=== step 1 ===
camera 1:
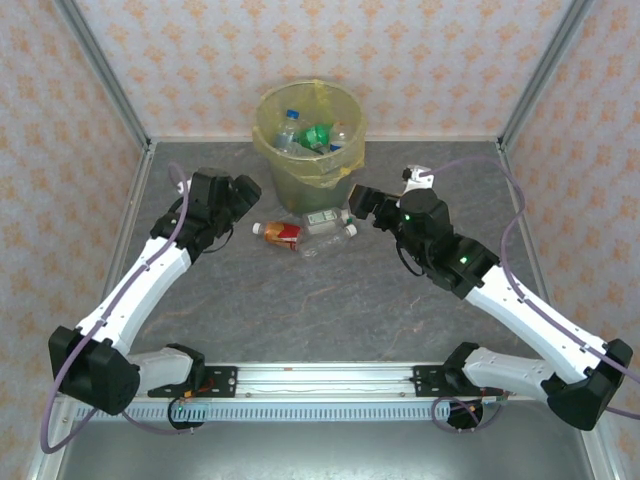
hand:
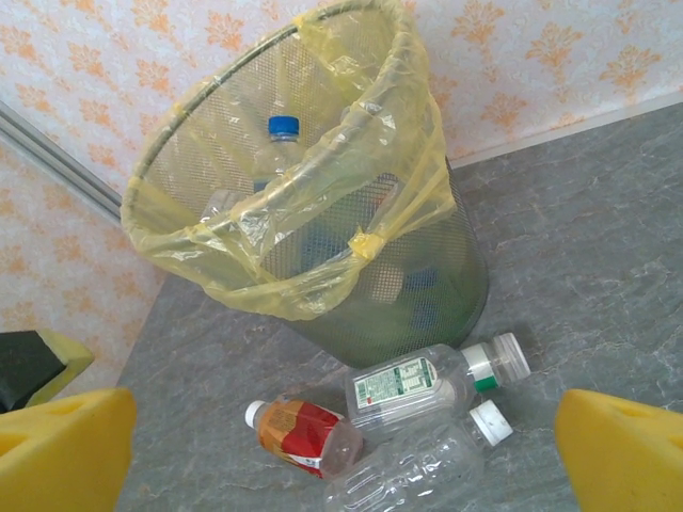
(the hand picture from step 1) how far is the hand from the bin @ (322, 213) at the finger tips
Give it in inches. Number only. 6.1
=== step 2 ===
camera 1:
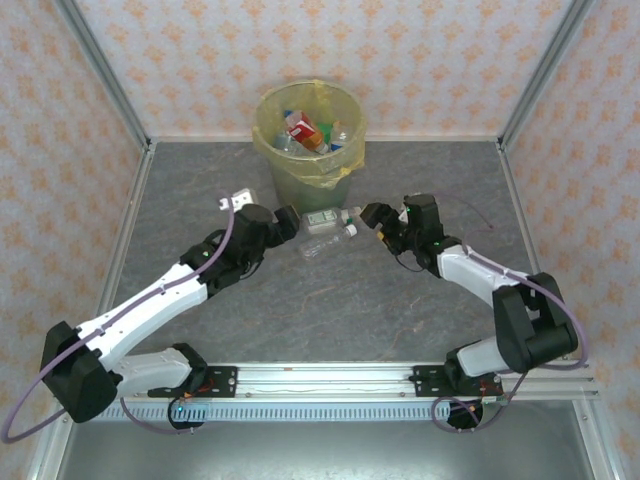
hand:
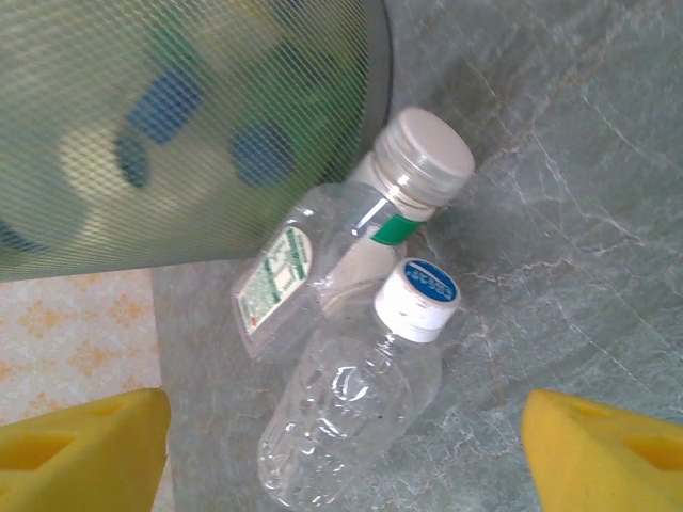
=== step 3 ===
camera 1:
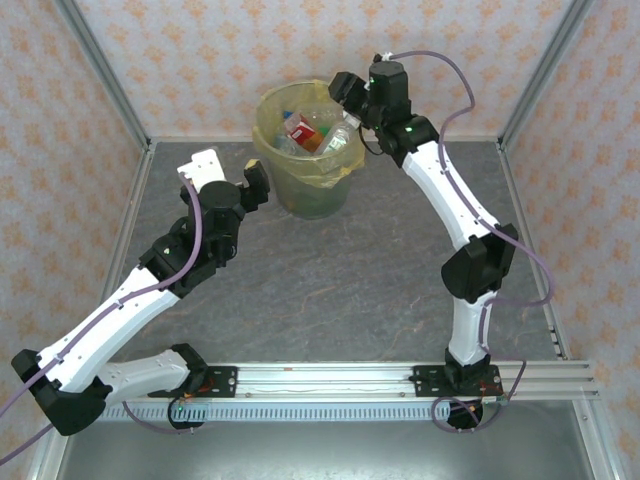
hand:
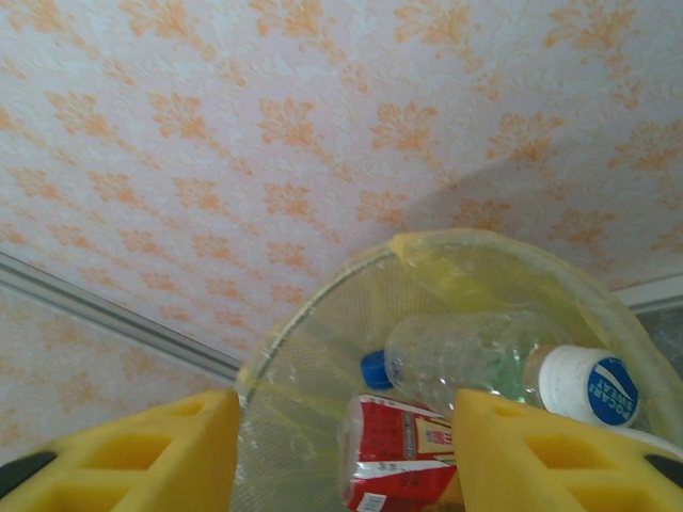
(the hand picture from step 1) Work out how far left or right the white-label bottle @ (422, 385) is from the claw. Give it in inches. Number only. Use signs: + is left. -2.6
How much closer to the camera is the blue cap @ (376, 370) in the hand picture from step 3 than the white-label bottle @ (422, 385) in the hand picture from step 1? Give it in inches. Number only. 2.0
